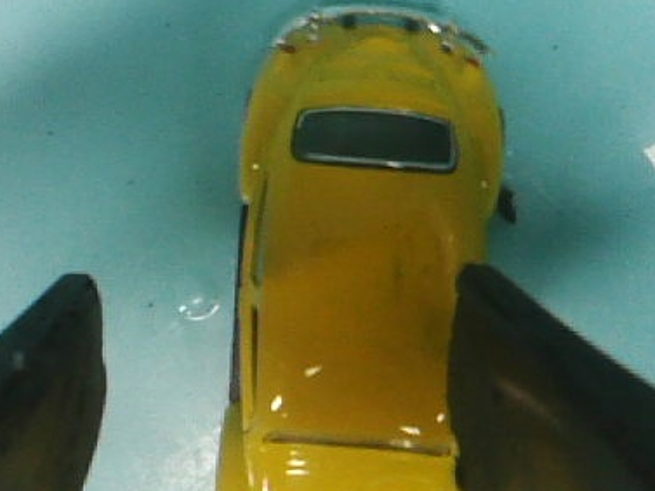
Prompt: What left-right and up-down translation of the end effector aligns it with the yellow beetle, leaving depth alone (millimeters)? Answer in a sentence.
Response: Move 18 millimetres right and 24 millimetres up to align with the yellow beetle.

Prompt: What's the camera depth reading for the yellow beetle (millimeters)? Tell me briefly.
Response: Close to 135 millimetres.

